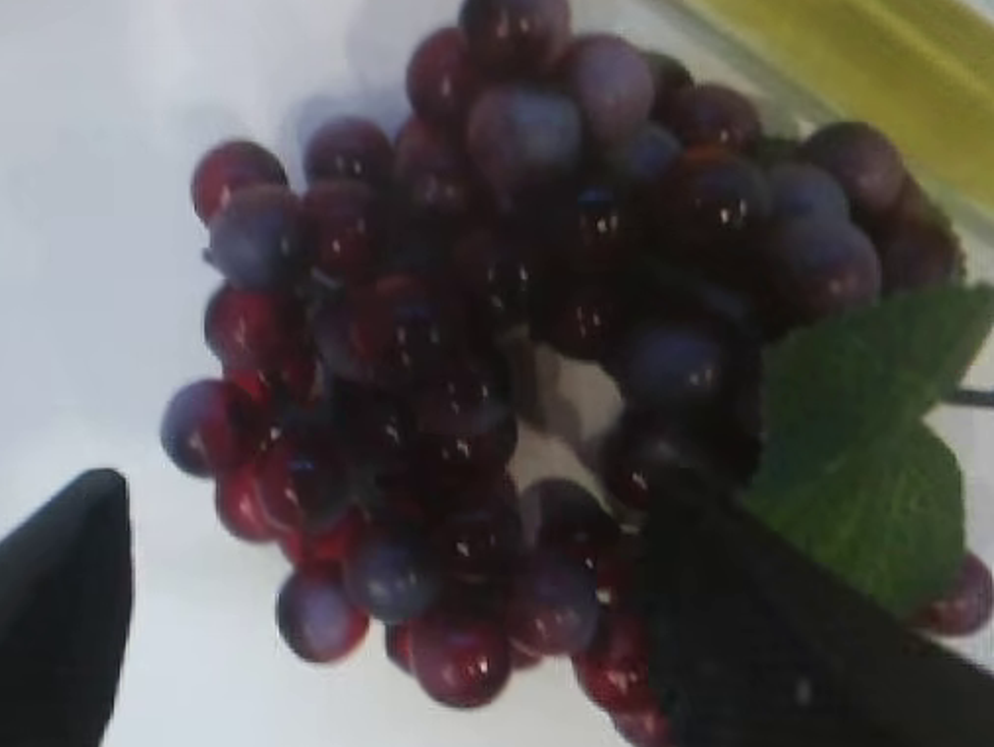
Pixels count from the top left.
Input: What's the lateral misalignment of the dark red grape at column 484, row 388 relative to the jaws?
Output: right 1.7 centimetres
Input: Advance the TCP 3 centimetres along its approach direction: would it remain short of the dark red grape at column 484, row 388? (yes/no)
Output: yes
